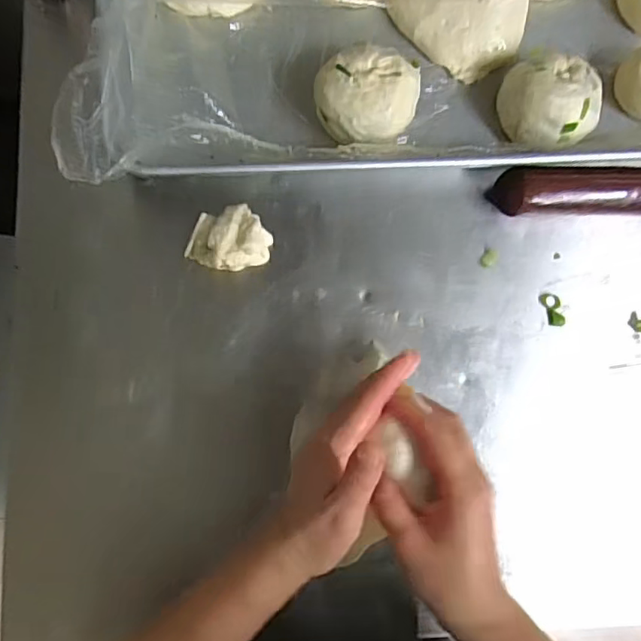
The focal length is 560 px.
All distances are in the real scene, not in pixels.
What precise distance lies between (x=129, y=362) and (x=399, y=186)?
253 millimetres

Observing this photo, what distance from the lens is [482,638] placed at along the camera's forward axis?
32.4 cm

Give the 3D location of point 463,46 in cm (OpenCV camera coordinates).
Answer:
(11.6, -22.4, 45.6)

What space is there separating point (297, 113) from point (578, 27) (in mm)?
271

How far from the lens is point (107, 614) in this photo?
1.259 feet

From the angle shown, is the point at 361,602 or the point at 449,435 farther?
the point at 361,602

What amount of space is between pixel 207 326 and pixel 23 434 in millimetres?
152

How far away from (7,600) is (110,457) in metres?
0.117

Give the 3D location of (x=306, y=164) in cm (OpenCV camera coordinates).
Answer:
(-1.0, -11.8, 42.1)

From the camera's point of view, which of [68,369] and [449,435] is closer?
[449,435]

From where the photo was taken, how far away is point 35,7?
1.431 feet

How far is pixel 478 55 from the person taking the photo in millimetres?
459

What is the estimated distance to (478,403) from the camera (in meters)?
0.447

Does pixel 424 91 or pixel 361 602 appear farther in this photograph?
pixel 424 91

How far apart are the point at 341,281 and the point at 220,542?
0.216 metres

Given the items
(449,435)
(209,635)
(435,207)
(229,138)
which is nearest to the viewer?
(209,635)

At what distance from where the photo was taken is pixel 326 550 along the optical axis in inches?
12.92

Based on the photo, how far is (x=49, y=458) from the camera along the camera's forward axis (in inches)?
15.97

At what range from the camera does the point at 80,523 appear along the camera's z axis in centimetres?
39.9

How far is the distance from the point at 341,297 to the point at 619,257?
0.809ft

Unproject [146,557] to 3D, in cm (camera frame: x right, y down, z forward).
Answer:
(-12.4, 16.9, 39.7)

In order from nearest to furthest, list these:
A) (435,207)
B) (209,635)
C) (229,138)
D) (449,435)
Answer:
(209,635) → (449,435) → (229,138) → (435,207)

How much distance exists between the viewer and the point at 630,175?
18.90 inches
